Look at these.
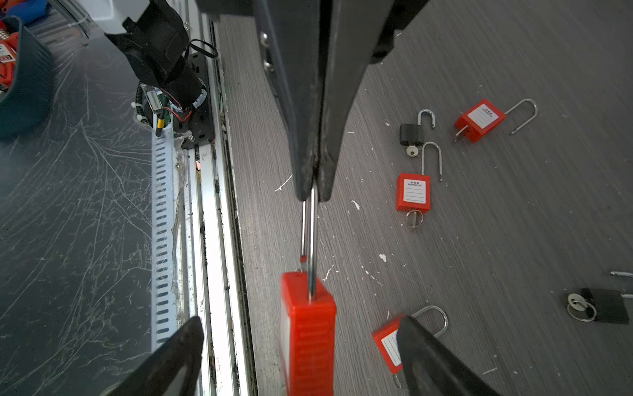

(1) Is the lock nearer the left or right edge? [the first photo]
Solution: right
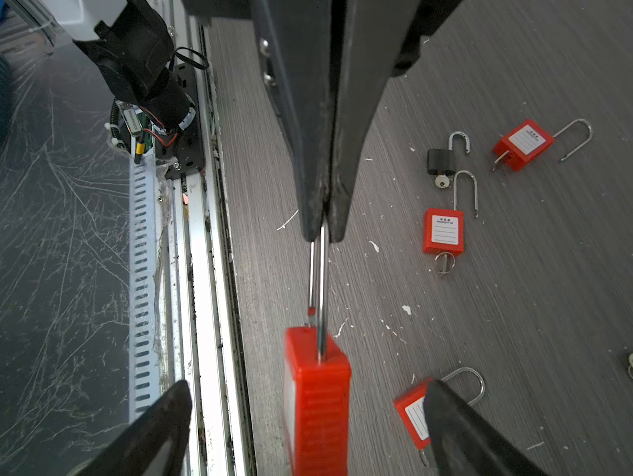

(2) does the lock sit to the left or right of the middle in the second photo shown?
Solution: right
